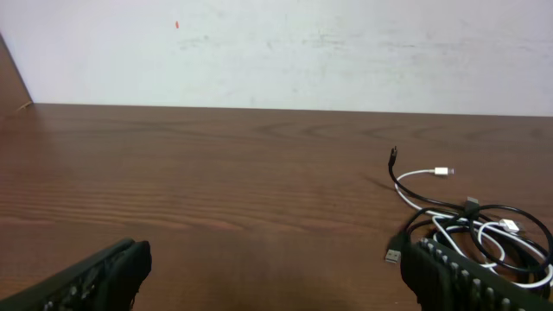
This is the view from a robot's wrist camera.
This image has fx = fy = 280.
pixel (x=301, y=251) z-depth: 29.7 cm
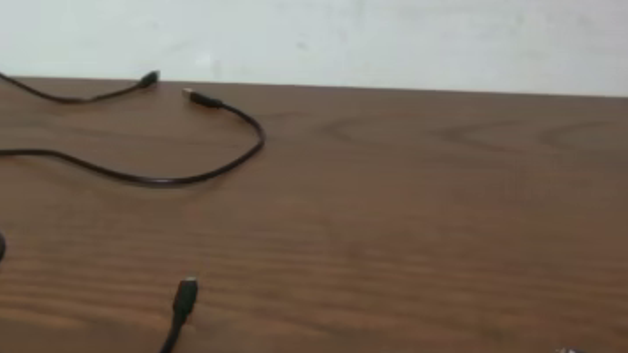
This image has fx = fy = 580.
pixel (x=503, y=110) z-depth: 59.6 cm
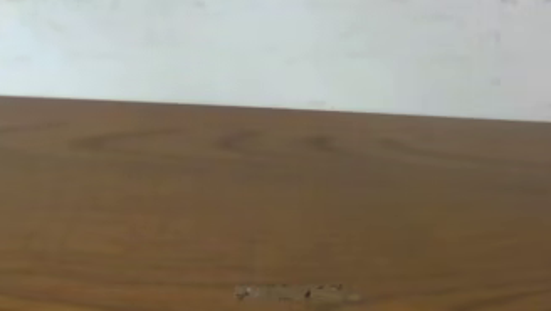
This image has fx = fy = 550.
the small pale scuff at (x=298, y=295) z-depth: 35.7 cm
